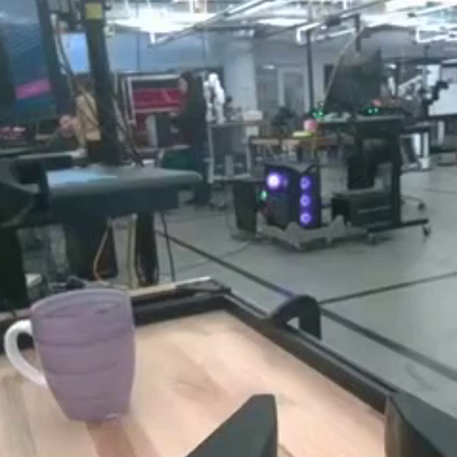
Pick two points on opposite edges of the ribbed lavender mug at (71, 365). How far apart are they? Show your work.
Actual size ≈ 11.4 cm
Edge pixels: (66, 293), (75, 419)
Size in the image = √((75 - 66)² + (419 - 293)²) = 126 px
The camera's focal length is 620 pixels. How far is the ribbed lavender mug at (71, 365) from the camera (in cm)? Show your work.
Distance = focal length · actual size / size in the image = 620 · 11.4 / 126 = 56.1 cm
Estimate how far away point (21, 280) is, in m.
1.103
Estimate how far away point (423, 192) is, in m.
5.828
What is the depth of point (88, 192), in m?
1.115
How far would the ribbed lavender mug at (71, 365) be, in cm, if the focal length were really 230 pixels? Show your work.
Distance = focal length · actual size / size in the image = 230 · 11.4 / 126 = 20.8 cm
